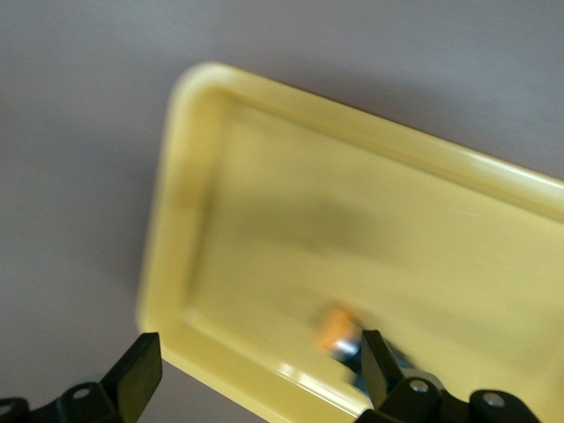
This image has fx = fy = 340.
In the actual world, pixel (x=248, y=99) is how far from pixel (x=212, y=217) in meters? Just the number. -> 0.106
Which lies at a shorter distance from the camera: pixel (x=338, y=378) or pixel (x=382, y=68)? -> pixel (x=382, y=68)
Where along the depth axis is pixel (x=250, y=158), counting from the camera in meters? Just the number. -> 0.254
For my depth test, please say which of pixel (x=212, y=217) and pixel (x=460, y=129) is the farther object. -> pixel (x=212, y=217)
